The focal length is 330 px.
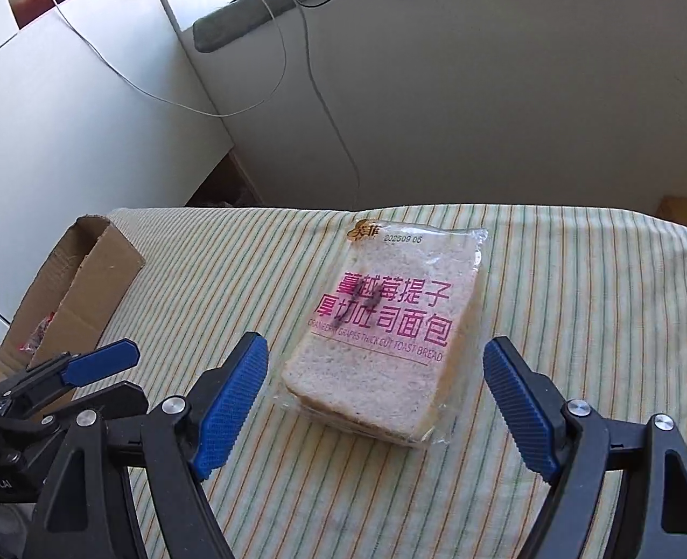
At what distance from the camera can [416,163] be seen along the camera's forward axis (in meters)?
0.575

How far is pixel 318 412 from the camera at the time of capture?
15.5 centimetres

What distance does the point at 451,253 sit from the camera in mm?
152

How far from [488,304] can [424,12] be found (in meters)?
0.426

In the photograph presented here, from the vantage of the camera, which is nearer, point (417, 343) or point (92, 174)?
point (417, 343)

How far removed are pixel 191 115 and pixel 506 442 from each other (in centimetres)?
76.0

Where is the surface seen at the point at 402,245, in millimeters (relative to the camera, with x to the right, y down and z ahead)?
(31, -18, 169)

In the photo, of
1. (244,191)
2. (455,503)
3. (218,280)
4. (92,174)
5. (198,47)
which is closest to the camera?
(455,503)

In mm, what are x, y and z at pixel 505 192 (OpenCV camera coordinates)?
(301, -159, 552)

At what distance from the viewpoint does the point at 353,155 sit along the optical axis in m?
0.617

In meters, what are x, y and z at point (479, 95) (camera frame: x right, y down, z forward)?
(0.208, -0.282, 0.424)

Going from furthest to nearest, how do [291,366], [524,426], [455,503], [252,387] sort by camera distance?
[291,366]
[455,503]
[252,387]
[524,426]

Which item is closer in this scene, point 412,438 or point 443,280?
point 412,438

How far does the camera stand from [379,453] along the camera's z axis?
0.153 meters

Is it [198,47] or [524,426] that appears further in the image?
[198,47]

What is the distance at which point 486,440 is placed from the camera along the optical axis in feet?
0.453

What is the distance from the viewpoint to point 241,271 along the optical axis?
264 mm

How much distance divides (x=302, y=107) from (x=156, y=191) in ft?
1.098

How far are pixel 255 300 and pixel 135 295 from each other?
0.532 ft

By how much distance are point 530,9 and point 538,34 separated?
0.130 feet

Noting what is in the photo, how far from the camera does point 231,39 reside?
48.2 cm

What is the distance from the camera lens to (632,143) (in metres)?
0.361

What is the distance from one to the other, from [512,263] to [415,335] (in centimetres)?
9.1
